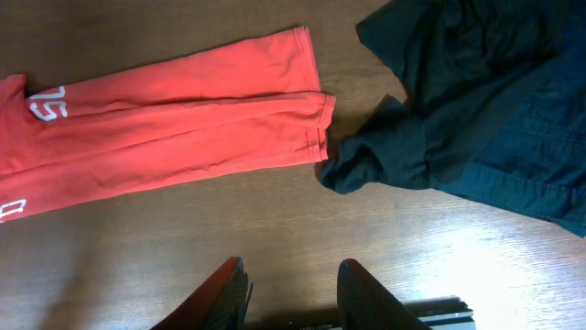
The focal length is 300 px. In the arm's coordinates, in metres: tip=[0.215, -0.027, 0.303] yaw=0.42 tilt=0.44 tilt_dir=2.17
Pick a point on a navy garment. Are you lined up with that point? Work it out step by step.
Navy garment: at (482, 138)
Where the gripper would land: (310, 190)
Error right in the image ≈ 0.195 m
Error up in the image ≈ 0.066 m
Image right, in the arm's axes = (cos(yaw), sin(yaw)) = (cos(0.42), sin(0.42)) = (0.913, 0.408)
Image up, in the arm's axes = (-sin(yaw), cos(yaw)) = (-0.408, 0.913)
Move = error right × image right + error up × image up = 0.195 × (0.913, 0.408) + 0.066 × (-0.408, 0.913) = (0.151, 0.140) m
Goal = tip + move = (0.215, -0.027) + (0.151, 0.140) = (0.366, 0.113) m
Distance to move = √(0.151² + 0.140²) = 0.206 m
Lined up (within 0.02 m)? 0.206 ≥ 0.02, so no
